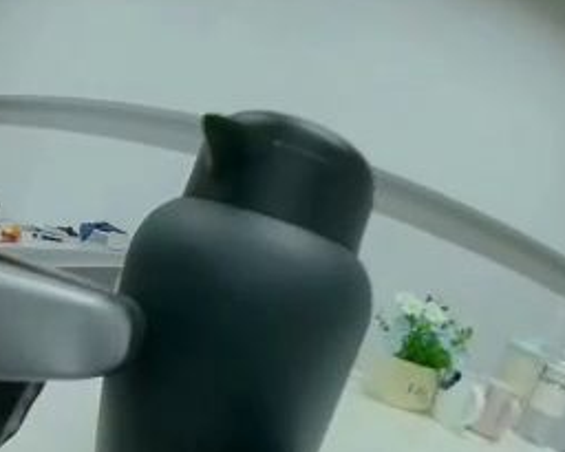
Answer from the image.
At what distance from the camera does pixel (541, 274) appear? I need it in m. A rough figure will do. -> 1.6
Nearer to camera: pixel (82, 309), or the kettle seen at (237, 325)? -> pixel (82, 309)
